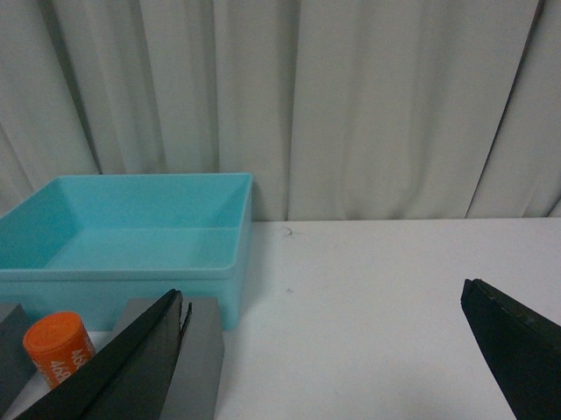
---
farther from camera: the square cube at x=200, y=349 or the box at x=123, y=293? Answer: the box
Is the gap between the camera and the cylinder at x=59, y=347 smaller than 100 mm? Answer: nope
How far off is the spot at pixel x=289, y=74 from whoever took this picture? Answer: approximately 489 mm
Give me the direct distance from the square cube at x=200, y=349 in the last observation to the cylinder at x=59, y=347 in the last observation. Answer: approximately 128 mm
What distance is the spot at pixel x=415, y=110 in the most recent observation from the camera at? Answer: approximately 521 mm
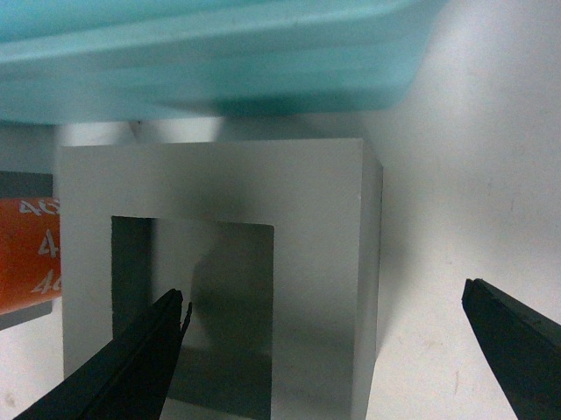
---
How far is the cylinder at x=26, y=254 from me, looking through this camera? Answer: approximately 134 mm
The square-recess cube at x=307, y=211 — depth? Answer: approximately 83 mm
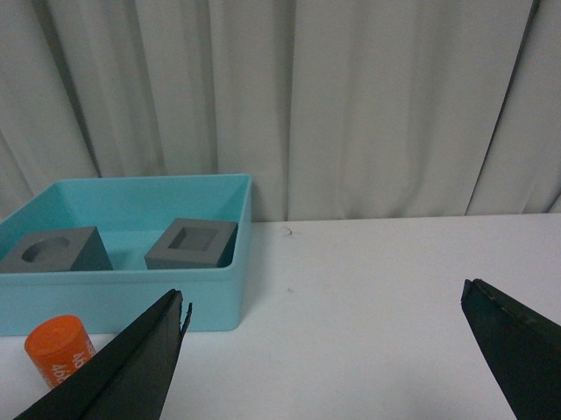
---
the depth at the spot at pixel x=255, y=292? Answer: approximately 478 mm
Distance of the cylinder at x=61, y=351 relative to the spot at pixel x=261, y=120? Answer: approximately 377 mm
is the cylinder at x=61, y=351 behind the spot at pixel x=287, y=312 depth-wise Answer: nope
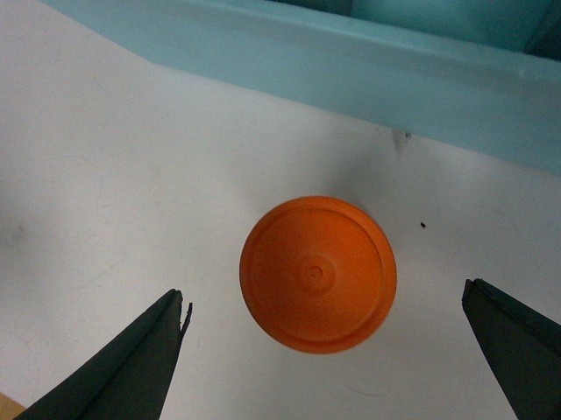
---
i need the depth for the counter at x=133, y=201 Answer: approximately 205 mm
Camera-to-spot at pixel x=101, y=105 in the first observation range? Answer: approximately 519 mm
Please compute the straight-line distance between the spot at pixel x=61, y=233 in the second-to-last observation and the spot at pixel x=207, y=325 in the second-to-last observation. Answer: approximately 237 mm
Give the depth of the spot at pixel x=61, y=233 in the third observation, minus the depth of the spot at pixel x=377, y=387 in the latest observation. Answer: 285 mm
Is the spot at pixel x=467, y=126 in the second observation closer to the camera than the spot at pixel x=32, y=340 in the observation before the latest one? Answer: yep
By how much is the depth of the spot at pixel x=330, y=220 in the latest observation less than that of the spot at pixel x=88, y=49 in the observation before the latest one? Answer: 375 mm
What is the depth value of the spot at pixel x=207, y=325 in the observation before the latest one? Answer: approximately 411 mm
